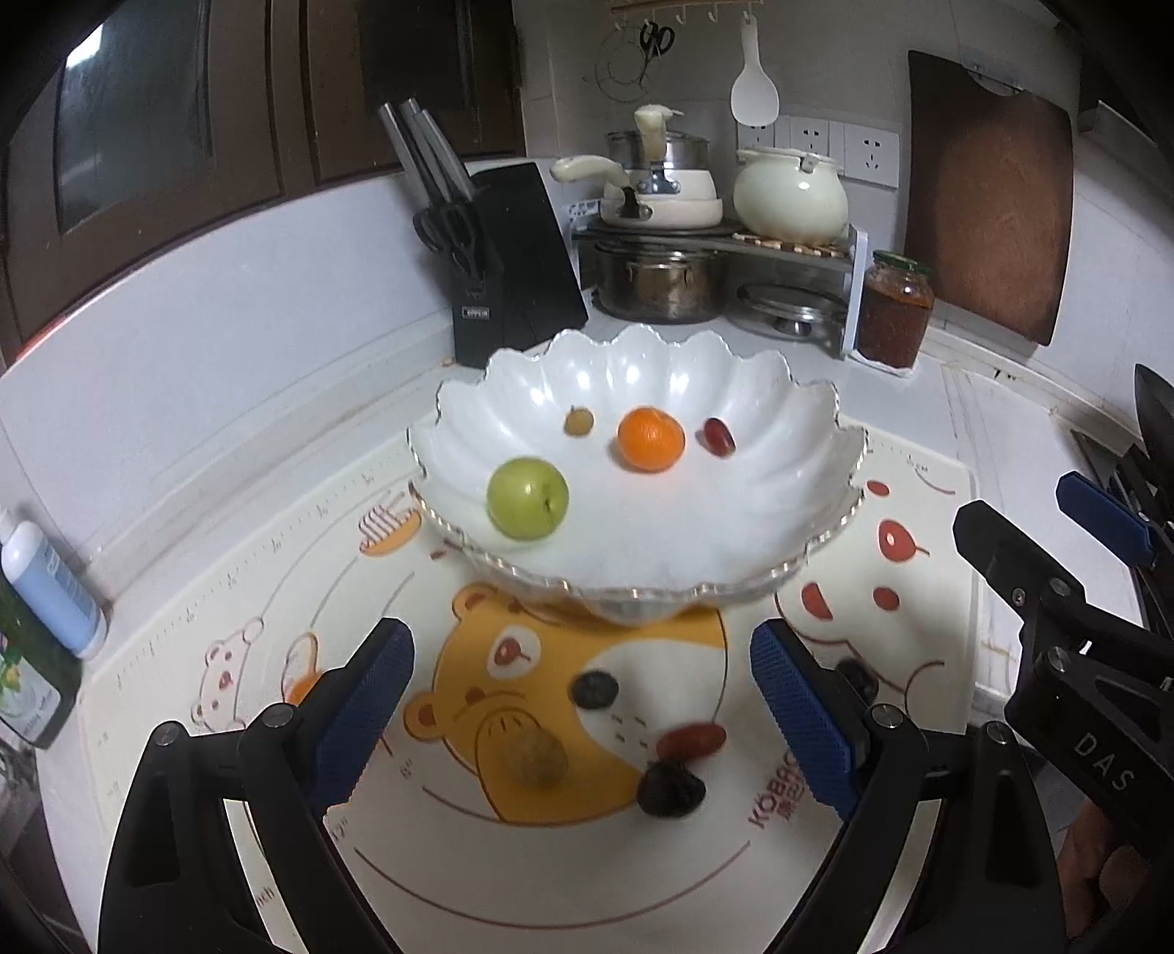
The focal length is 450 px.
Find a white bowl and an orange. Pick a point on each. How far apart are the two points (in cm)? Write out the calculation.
White bowl: at (715, 531), depth ≈ 27.3 cm
Orange: at (650, 442), depth ≈ 29.8 cm
Offset across the image ≈ 6.9 cm
Depth offset = 29.8 - 27.3 = 2.5 cm
Total distance = √(offset across the image² + depth offset²) = √(6.9² + 2.5²) = 7.3 cm
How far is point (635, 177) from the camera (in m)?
0.474
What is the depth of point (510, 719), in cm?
19.7
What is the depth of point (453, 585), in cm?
26.3
